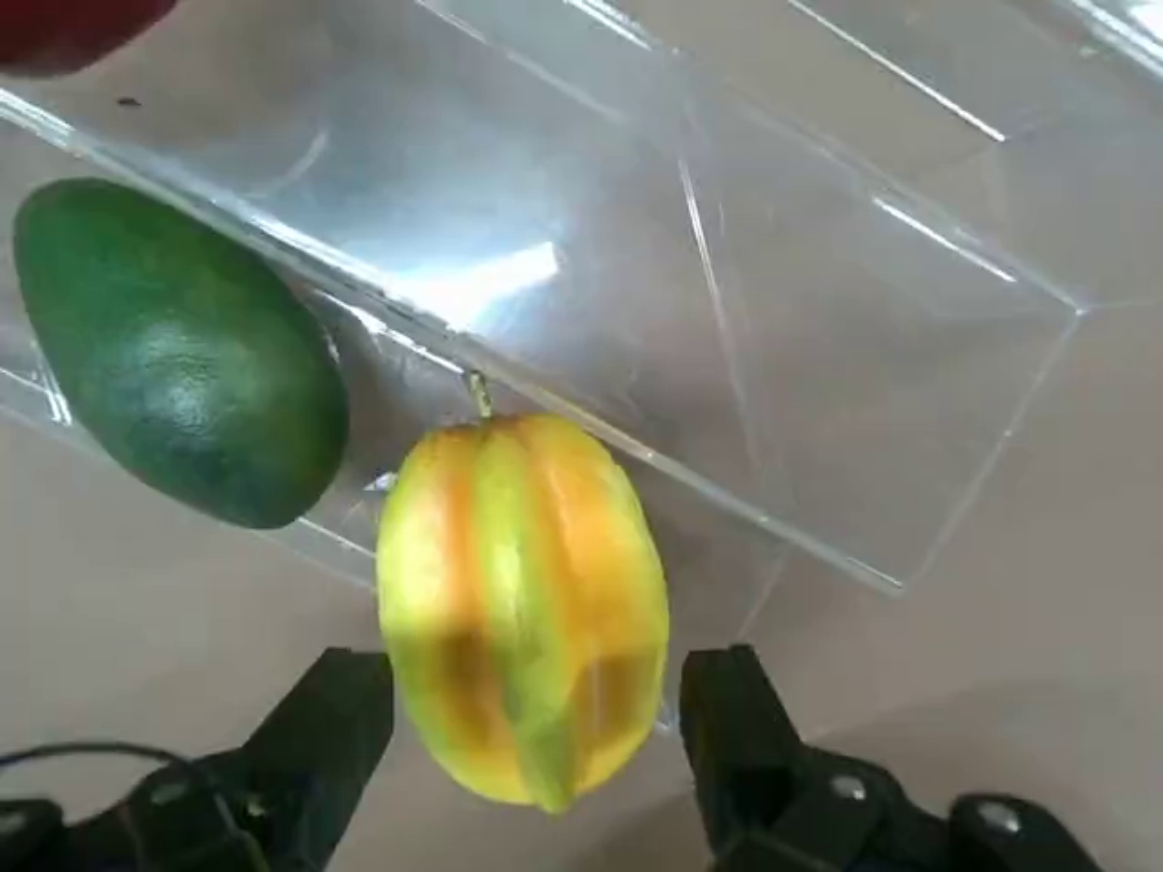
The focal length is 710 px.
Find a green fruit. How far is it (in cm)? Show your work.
Location: (178, 356)
Opposite edges: (89, 432), (262, 260)
Size in pixels = √((262 − 89)² + (432 − 260)²) = 244 px
Physical size ≈ 5.5 cm
Distance from the camera = focal length × physical size ÷ size in pixels = 710 × 5.5 ÷ 244 = 16.0 cm
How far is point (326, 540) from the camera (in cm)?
24.3
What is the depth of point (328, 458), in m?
0.173
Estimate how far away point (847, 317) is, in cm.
24.6
